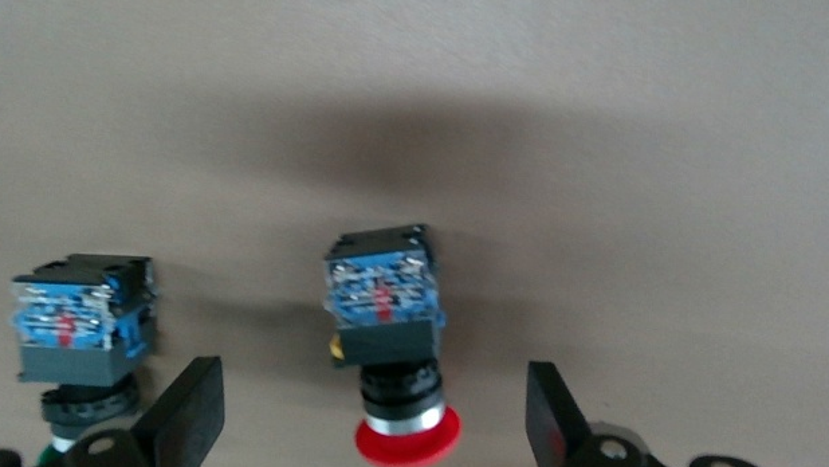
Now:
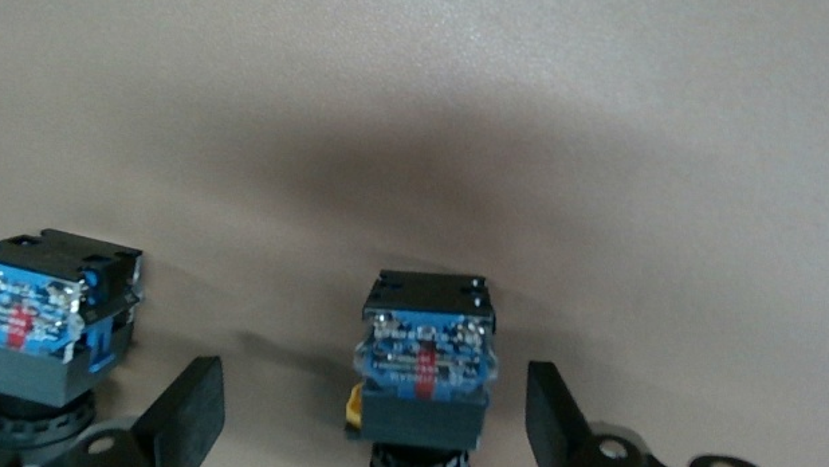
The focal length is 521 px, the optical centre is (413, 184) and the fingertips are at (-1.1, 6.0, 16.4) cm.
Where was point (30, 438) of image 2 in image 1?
[93, 415]
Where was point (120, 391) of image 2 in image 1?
[155, 374]
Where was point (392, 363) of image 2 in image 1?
[355, 301]
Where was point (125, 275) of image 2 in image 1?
[140, 278]
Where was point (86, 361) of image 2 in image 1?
[123, 349]
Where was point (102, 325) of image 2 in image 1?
[130, 319]
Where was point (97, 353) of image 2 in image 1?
[130, 342]
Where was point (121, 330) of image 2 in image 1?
[146, 323]
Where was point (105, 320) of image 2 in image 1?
[131, 314]
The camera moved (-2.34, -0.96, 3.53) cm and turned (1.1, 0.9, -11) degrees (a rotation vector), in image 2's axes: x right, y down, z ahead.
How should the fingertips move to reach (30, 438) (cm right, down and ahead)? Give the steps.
In image 1: (93, 415)
Lens distortion: small
Without the rotation = (93, 415) rotated by (-1.1, -0.9, 11) degrees = (39, 362)
Parallax in y = 362 - 438 = -76 px
Pixels from centre = 362 - 184 = 178 px
Depth = (focal length · move down - pixels from centre · move ahead) / parallax = (521 · (-0.96) - 178 · 3.53) / (-76) = (-500.16 - 628.34) / (-76) = -1128.5 / (-76) = 14.8 cm
Right of the camera = (x - centre x) · depth / focal length = (30 - 413) · 14.8 / 521 = -10.9 cm
Down from the camera = (y - centre y) · depth / focal length = (438 - 184) · 14.8 / 521 = 7.2 cm
Offset = (right, down, depth) - fingertips = (-10.9, 7.2, 14.8) - (-1.1, 6.0, 16.4) = (-9.8, 1.2, -1.6) cm
Between the fingers? no
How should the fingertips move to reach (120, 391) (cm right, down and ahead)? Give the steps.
In image 1: (155, 374)
Lens distortion: small
Without the rotation = (155, 374) rotated by (-1.1, -0.9, 11) degrees = (110, 333)
Parallax in y = 333 - 391 = -58 px
Pixels from centre = 333 - 184 = 149 px
Depth = (focal length · move down - pixels from centre · move ahead) / parallax = (521 · (-0.96) - 149 · 3.53) / (-58) = (-500.16 - 525.97) / (-58) = -1026.13 / (-58) = 17.7 cm
Right of the camera ≈ -10.1 cm
Down from the camera ≈ 7.2 cm
Offset = (right, down, depth) - fingertips = (-10.1, 7.2, 17.7) - (-1.1, 6.0, 16.4) = (-9.0, 1.2, 1.3) cm
Between the fingers? no
